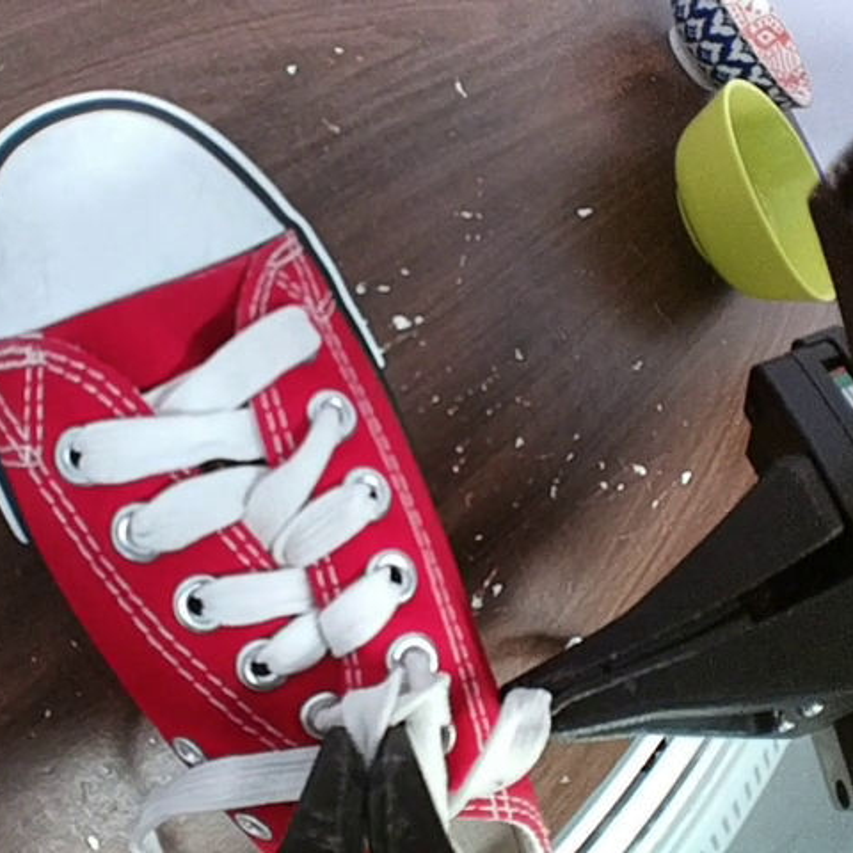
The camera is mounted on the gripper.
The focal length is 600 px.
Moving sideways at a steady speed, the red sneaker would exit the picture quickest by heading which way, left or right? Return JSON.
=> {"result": "left"}
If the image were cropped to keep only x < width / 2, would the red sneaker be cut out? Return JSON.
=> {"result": "no"}
